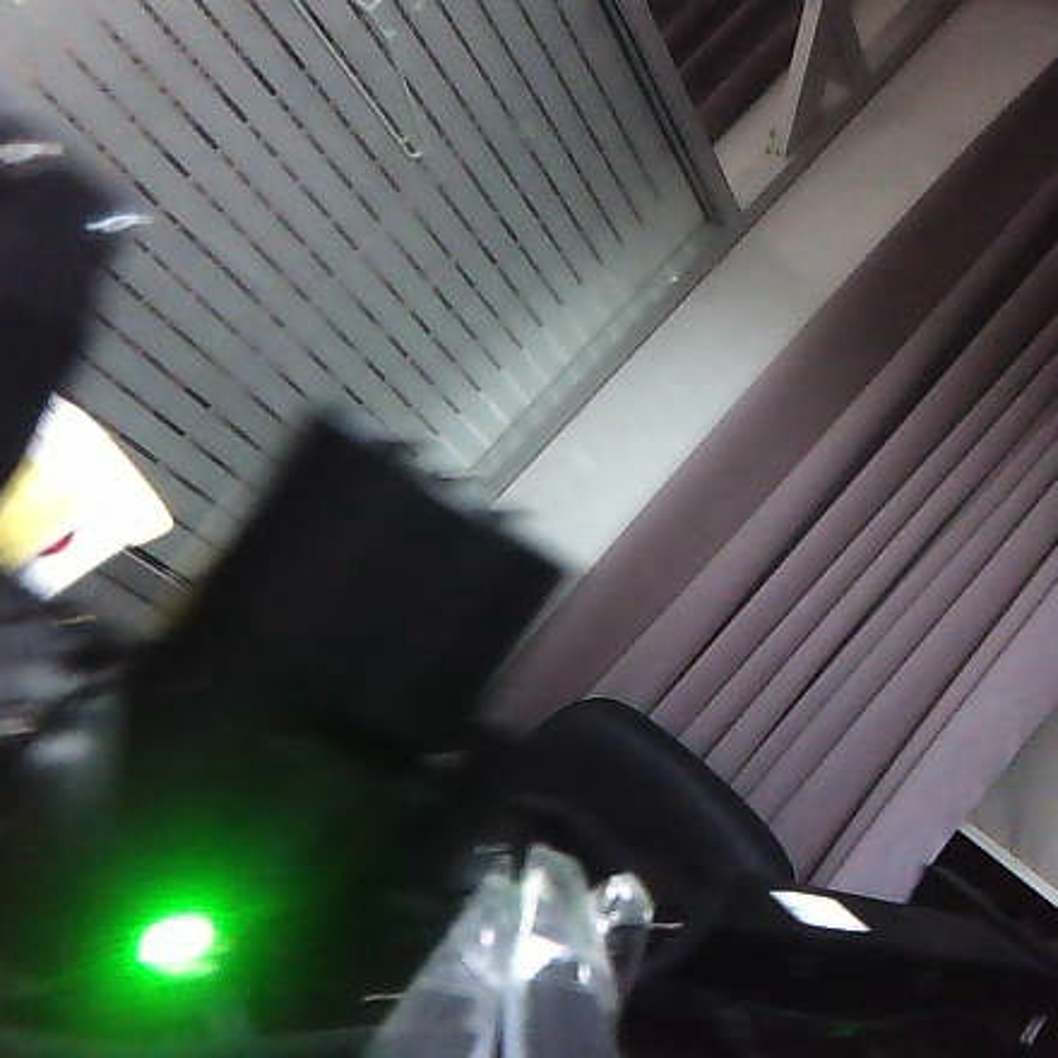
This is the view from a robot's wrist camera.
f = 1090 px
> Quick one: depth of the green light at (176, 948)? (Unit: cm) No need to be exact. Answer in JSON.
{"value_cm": 18}
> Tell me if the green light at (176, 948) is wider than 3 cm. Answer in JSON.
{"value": false}
